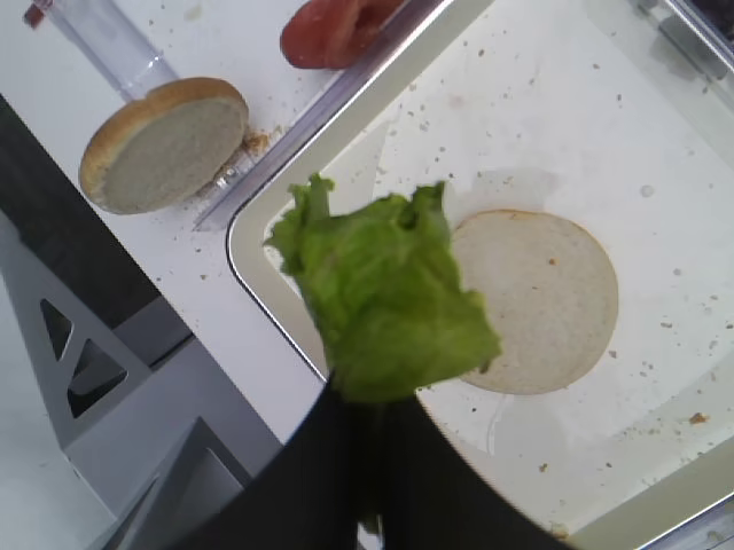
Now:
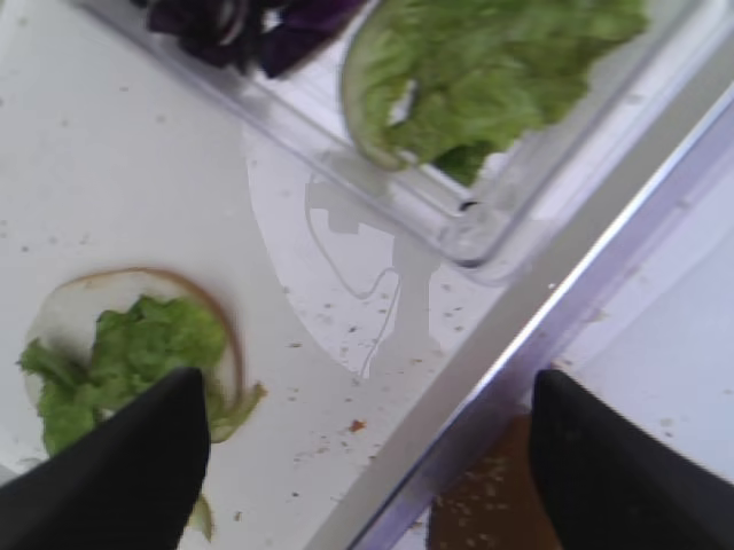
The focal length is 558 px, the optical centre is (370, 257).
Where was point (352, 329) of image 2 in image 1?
[728, 325]
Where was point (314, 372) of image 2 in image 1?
[672, 355]
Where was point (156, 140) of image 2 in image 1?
[614, 113]
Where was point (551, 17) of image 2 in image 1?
out of view
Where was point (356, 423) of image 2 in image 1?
[693, 414]
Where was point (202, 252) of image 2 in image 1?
[612, 218]
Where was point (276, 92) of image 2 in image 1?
out of view
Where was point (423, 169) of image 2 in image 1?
out of view
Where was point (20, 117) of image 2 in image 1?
[501, 67]
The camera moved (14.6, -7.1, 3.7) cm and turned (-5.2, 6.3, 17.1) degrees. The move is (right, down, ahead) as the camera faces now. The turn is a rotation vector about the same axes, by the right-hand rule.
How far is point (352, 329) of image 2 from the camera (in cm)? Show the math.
Match in image 1: (728, 325)
Lens distortion: small
With the camera's turn undone = (728, 325) rotated by (5.2, -6.3, -17.1) degrees = (645, 179)
Parallax in x = 645 - 352 = 293 px
Pixels from centre = 645 - 370 = 275 px
Depth = (focal length * move right - pixels from centre * move ahead) / parallax = (558 * 14.6 - 275 * 3.7) / 293 = (8146.8 - 1017.5) / 293 = 7129.3 / 293 = 24.3 cm
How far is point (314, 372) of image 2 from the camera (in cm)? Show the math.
Match in image 1: (672, 355)
Lens distortion: small
With the camera's turn undone = (672, 355) rotated by (5.2, -6.3, -17.1) degrees = (603, 222)
Parallax in x = 603 - 314 = 289 px
Pixels from centre = 603 - 370 = 233 px
Depth = (focal length * move right - pixels from centre * move ahead) / parallax = (558 * 14.6 - 233 * 3.7) / 289 = (8146.8 - 862.1) / 289 = 7284.7 / 289 = 25.2 cm
